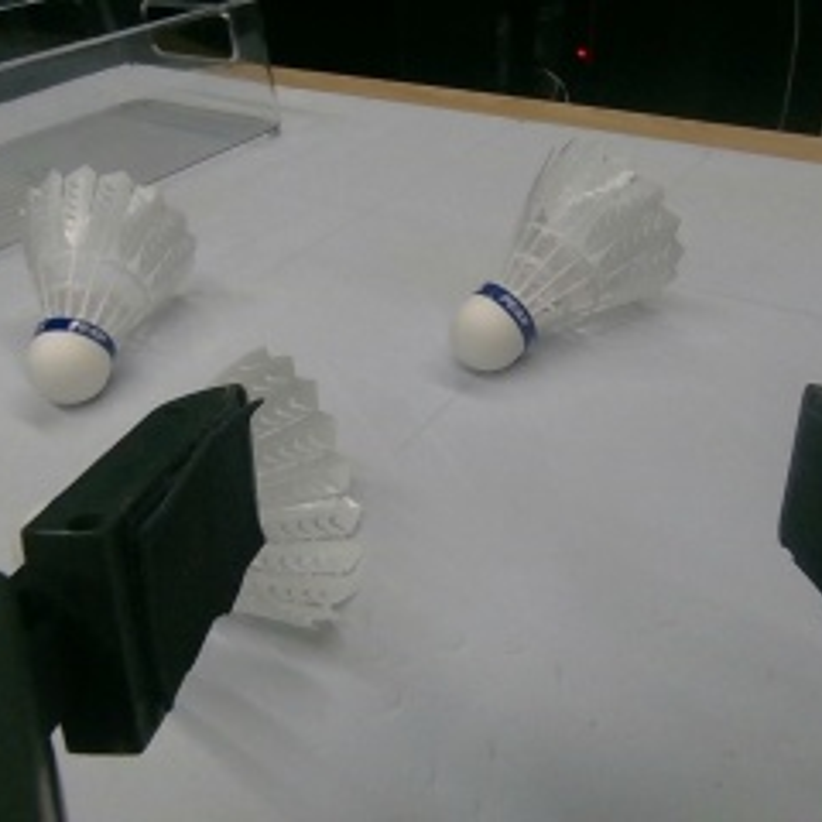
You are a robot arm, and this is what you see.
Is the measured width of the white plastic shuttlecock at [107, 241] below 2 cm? No
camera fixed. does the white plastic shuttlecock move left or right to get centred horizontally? Right
